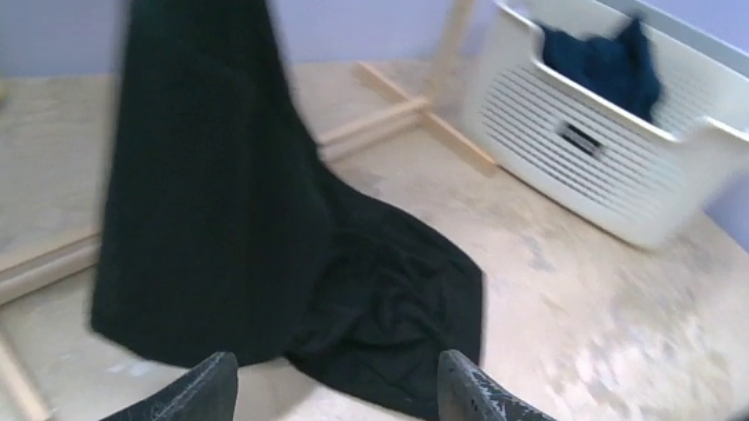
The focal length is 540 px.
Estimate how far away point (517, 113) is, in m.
0.69
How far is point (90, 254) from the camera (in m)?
0.51
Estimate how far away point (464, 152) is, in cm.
74.9
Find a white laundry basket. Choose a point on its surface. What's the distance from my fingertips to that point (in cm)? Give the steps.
Where the fingertips would meet: pixel (337, 362), depth ≈ 14.8 cm
White laundry basket: pixel (608, 144), depth ≈ 64.1 cm
Ahead = object depth - fingertip depth = 64.1 - 14.8 = 49.3 cm
Right of the fingertips ≈ 29.9 cm
Down from the fingertips ≈ -17.9 cm
Straight-line distance = sqrt(ahead^2 + right^2 + down^2) = sqrt(49.3^2 + 29.9^2 + (-17.9)^2) = 60.4 cm
